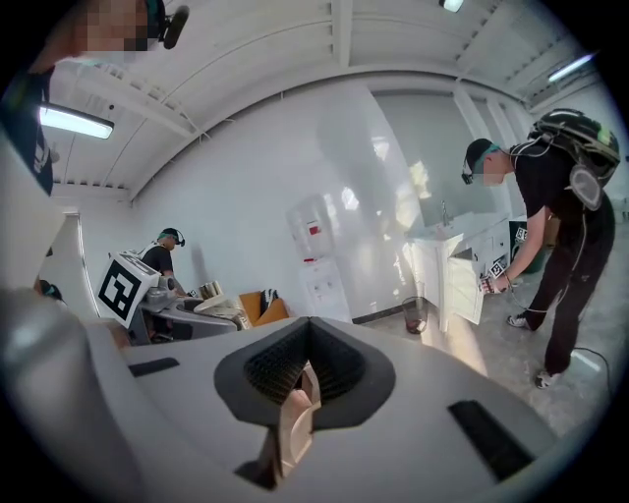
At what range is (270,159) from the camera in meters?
1.347

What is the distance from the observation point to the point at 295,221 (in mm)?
1156

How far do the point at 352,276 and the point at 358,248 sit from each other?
0.937 ft

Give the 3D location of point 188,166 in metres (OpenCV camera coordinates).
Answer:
(-1.620, -1.043, 1.447)

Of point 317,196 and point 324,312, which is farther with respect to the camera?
point 317,196

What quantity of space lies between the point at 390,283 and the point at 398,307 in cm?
31.5

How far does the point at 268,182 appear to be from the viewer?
1377mm

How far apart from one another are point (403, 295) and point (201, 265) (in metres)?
2.347

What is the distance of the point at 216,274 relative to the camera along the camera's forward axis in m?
1.567

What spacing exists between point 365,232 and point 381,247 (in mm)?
219

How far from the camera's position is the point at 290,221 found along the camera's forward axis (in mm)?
1180

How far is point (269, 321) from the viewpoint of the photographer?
46.53 inches

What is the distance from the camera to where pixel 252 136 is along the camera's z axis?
133.1 centimetres

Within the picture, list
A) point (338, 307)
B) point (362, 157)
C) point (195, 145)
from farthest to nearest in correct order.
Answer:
point (195, 145), point (362, 157), point (338, 307)

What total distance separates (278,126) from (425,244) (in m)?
1.795

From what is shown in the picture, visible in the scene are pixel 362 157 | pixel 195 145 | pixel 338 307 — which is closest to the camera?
pixel 338 307

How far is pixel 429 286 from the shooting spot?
1.082m

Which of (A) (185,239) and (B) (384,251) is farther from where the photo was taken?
(A) (185,239)

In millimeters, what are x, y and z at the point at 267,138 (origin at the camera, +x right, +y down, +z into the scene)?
(-474, -1142, 1320)

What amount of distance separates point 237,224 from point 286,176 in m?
0.714

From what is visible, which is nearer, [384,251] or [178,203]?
[384,251]

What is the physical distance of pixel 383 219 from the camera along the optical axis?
1315 mm

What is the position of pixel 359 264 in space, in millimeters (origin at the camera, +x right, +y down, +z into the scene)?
(446, 175, 1389)
